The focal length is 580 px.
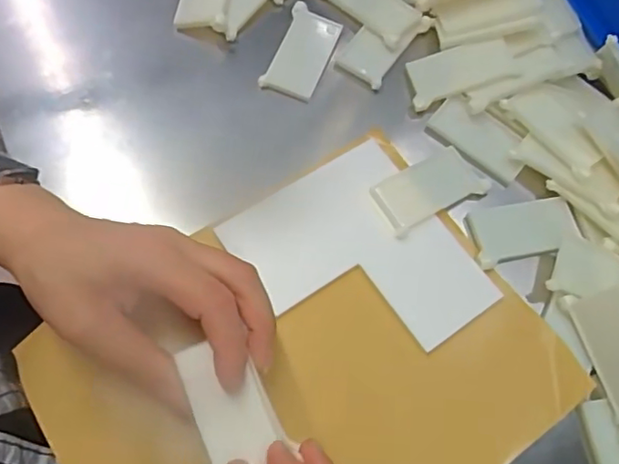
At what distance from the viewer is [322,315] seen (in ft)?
1.11

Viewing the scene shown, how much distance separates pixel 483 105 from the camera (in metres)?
0.40

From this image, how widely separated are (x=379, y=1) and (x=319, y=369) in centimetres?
27.5

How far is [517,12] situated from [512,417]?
27.3 cm

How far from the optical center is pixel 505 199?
15.24 inches

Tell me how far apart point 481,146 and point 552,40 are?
0.10 meters

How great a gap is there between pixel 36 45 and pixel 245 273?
50.9cm

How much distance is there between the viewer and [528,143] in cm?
39.2

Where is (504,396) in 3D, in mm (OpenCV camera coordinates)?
(110, 93, 326)

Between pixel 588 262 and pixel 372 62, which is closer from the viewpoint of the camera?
pixel 588 262

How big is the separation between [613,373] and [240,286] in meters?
0.22

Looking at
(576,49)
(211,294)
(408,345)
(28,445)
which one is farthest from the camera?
(576,49)

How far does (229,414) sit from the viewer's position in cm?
27.3

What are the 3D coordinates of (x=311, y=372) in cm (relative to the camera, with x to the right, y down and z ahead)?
(0.1, 8.0, 32.9)

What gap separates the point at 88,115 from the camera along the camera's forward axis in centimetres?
70.3

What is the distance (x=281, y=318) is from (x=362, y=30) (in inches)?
8.82

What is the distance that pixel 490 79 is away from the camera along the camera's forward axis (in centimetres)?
40.2

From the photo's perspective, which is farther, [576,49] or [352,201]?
[576,49]

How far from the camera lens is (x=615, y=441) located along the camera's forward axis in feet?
1.07

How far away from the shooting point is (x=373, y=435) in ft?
1.05

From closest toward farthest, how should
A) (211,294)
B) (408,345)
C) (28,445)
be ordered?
1. (211,294)
2. (408,345)
3. (28,445)

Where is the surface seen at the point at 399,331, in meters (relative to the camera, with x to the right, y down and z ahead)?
(0.054, 0.059, 0.342)
